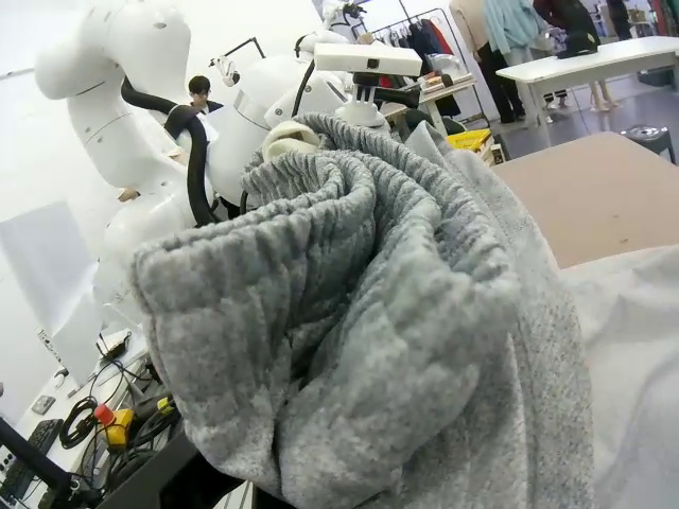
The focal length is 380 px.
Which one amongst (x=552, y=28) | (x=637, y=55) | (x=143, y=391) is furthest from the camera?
(x=552, y=28)

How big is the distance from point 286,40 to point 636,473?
404.6 cm

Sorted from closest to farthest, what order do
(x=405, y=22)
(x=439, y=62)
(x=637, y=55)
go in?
1. (x=637, y=55)
2. (x=439, y=62)
3. (x=405, y=22)

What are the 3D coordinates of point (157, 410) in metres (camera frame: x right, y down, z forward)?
(-0.354, 0.285, 0.654)

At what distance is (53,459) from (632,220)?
1.159 meters

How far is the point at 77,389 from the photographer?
856 mm

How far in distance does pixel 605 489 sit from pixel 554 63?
1.945m

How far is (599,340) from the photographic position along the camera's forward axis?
27.4cm

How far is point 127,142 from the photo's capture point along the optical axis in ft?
1.914

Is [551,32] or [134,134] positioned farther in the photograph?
[551,32]

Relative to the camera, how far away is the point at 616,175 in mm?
467

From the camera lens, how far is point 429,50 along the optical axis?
3.319m

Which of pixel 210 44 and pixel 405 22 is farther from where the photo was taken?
pixel 405 22

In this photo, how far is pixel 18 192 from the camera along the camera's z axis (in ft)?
6.241

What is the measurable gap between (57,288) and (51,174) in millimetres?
2285

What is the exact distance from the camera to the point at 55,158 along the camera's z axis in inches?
91.25

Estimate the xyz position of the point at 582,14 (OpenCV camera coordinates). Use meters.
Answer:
(2.242, -2.307, 2.457)

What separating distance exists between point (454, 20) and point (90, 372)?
4.200 meters

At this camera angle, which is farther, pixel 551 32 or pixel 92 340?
pixel 551 32

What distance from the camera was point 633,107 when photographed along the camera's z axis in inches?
107.29

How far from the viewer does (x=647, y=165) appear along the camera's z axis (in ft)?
1.460

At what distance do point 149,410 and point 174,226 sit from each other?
382 mm

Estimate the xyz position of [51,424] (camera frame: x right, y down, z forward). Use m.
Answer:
(-0.730, 0.406, 0.714)
